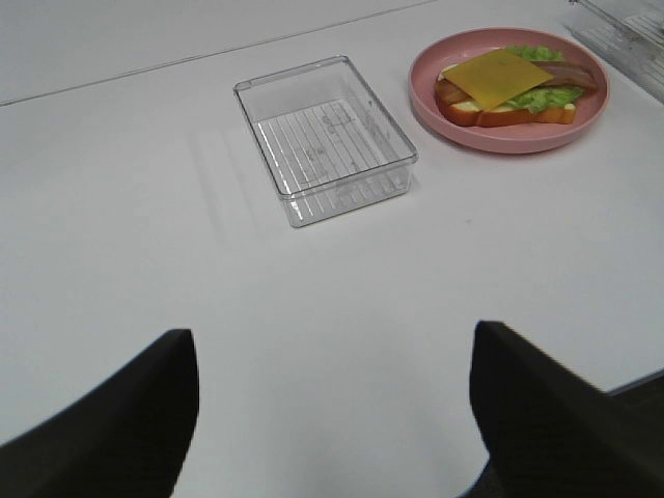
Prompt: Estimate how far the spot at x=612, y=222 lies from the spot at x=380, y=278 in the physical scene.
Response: 0.215 m

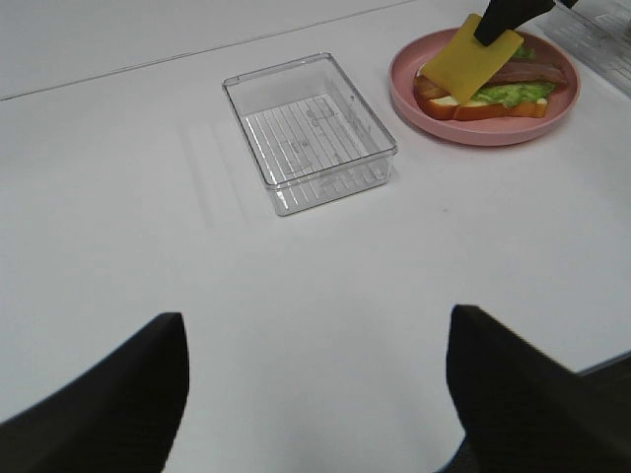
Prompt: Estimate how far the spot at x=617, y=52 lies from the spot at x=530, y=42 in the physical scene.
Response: 0.094 m

